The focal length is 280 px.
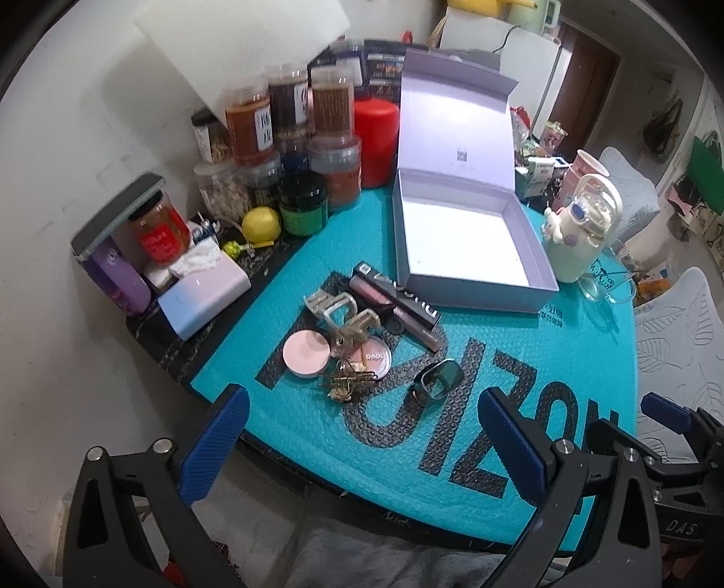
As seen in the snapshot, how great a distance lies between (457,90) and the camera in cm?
38.3

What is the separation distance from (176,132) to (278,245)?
243 millimetres

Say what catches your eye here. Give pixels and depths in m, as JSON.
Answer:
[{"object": "pink round compact", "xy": [307, 353], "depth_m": 0.284}, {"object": "tissue pack", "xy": [203, 294], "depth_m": 0.305}, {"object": "lemon", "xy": [261, 223], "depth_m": 0.355}, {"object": "black tube box", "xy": [398, 296], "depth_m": 0.320}, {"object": "red canister", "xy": [375, 140], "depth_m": 0.388}]

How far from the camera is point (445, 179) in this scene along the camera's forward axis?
1.379 ft

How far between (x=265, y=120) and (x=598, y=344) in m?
0.605

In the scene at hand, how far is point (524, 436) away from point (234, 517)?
2.238ft

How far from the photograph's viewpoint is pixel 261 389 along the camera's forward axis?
279 millimetres

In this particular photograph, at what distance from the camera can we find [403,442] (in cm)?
26.1

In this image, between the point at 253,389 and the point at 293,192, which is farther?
the point at 293,192

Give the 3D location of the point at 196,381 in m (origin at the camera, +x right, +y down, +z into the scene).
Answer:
(-0.191, 0.088, 0.274)

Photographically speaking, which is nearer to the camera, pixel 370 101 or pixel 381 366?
pixel 381 366

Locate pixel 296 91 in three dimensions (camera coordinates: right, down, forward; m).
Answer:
(-0.083, -0.278, 0.275)

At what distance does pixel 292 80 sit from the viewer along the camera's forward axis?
261 millimetres

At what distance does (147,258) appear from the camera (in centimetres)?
32.2

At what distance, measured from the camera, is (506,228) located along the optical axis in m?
0.449

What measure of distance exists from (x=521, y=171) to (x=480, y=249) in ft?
0.831

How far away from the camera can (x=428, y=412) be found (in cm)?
28.0

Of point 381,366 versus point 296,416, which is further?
point 381,366
